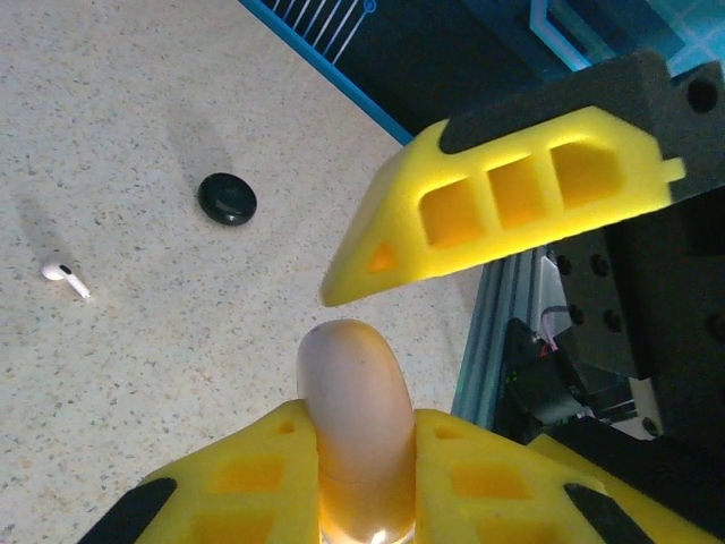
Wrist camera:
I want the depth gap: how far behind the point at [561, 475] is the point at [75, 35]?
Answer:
Roughly 13 inches.
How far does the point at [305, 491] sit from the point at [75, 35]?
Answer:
Roughly 19 inches.
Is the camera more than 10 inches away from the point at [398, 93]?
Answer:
Yes.
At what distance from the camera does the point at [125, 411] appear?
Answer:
Roughly 10 inches.
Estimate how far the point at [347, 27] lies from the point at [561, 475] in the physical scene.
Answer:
Roughly 26 inches.
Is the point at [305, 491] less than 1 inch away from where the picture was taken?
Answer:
No.
